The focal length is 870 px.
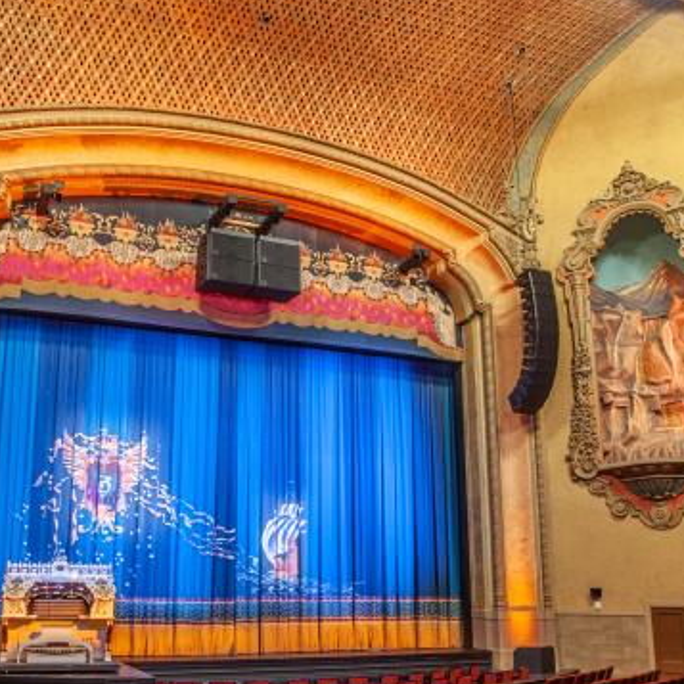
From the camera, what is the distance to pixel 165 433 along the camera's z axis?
14014mm

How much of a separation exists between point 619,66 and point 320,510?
8882 millimetres

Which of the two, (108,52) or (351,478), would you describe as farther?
(351,478)

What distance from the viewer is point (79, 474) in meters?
13.1

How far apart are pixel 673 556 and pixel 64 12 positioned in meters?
11.6

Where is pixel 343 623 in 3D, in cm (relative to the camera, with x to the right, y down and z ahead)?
(2, 466, 1416)

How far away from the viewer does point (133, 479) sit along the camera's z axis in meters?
13.5

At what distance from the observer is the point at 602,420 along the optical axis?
13.8 m

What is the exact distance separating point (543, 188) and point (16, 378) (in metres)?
9.35

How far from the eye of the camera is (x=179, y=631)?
42.7ft

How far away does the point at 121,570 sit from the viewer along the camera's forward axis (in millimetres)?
12883

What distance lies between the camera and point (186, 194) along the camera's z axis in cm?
1396

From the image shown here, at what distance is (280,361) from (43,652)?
6667 millimetres

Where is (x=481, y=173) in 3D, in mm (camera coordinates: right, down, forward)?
(2385, -2891, 15611)

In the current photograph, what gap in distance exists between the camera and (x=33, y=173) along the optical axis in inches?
490

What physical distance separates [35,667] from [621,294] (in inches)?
406

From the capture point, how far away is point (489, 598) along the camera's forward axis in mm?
13974

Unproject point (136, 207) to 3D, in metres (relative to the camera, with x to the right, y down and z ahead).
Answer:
(-3.30, -2.14, 13.94)

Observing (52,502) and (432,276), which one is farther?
(432,276)

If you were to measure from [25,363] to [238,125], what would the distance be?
5014 mm

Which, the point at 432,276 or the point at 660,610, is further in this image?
the point at 432,276
